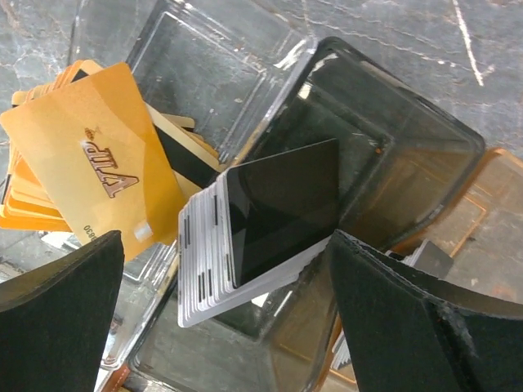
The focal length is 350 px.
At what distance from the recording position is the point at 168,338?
21.8cm

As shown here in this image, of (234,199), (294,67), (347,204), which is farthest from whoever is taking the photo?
(347,204)

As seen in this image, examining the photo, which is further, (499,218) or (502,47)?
(499,218)

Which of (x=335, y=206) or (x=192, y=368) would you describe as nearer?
(x=335, y=206)

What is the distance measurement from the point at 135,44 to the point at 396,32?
14.0 cm

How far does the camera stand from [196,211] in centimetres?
14.9

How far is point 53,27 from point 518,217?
290mm

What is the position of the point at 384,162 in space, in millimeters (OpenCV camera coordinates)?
(71, -19, 212)

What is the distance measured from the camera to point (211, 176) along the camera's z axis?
0.18 m

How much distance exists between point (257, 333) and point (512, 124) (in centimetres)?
19.7

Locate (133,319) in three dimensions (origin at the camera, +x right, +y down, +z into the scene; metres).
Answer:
(-0.079, 0.077, 0.212)

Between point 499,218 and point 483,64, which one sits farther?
point 499,218

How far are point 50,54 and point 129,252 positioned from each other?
0.367ft

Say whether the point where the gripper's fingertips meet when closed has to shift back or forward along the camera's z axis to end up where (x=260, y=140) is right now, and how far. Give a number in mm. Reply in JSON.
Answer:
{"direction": "forward", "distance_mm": 50}

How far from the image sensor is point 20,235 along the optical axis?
7.54 inches

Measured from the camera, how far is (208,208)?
145 millimetres

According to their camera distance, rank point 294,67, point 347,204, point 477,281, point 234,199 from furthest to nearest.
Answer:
point 477,281 → point 347,204 → point 294,67 → point 234,199

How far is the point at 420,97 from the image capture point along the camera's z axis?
8.16 inches

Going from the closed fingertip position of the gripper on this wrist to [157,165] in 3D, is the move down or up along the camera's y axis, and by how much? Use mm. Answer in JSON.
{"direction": "up", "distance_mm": 31}

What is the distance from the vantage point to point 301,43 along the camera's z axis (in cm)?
19.2

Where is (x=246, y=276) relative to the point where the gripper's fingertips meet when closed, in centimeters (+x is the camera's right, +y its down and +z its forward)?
(0.9, 1.8, 0.5)

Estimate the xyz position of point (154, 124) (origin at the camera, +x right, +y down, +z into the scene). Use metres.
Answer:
(-0.049, -0.033, 0.159)

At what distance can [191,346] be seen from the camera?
0.727 ft

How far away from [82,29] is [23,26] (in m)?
0.03

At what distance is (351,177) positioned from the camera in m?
0.21

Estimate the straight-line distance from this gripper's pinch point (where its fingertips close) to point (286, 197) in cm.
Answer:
3.7

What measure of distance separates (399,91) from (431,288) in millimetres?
146
